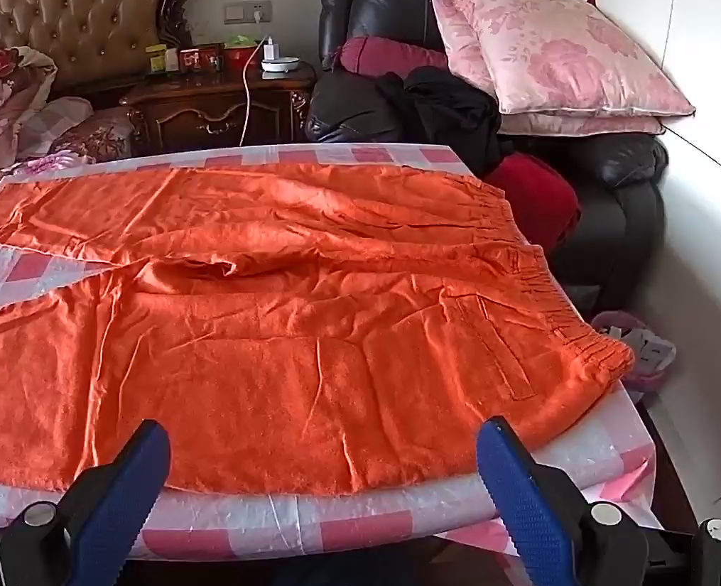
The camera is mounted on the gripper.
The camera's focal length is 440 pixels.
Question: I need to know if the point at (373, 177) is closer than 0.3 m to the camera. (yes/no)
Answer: No

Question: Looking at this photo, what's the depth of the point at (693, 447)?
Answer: I'd say 0.800 m.

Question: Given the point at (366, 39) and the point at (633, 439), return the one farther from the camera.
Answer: The more distant is the point at (366, 39).

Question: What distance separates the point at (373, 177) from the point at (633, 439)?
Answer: The distance is about 0.450 m.

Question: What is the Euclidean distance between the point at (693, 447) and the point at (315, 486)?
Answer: The distance is about 1.034 m.

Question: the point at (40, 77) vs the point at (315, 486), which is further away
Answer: My answer is the point at (40, 77).

